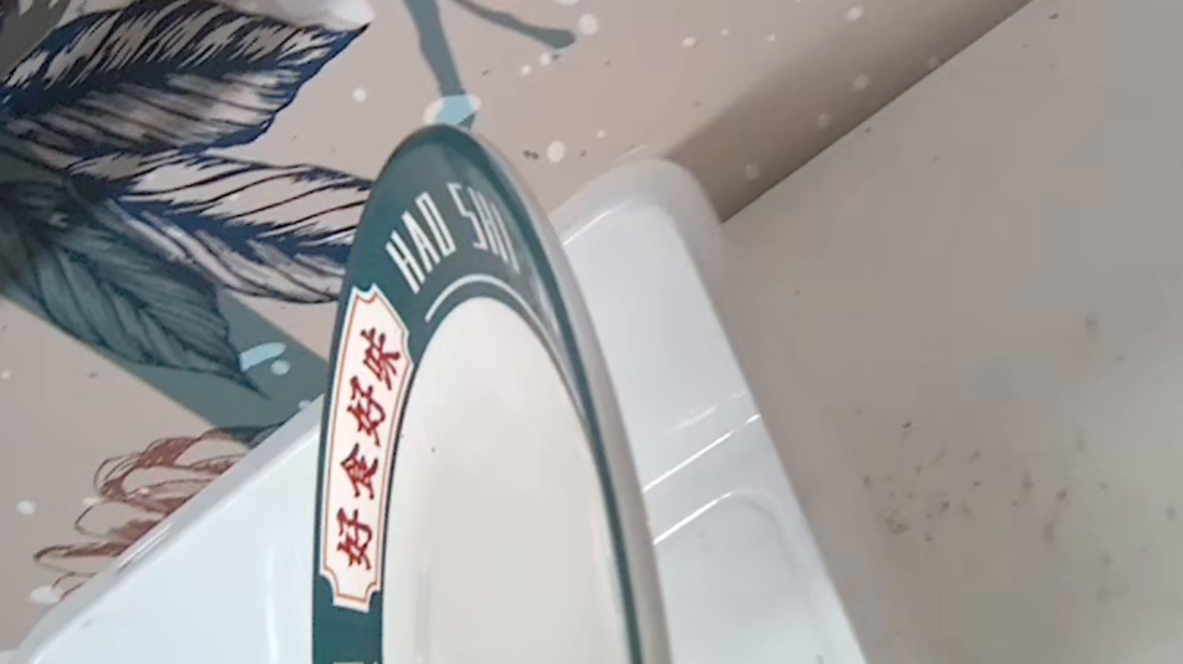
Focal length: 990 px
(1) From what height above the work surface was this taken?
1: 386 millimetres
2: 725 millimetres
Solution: 1
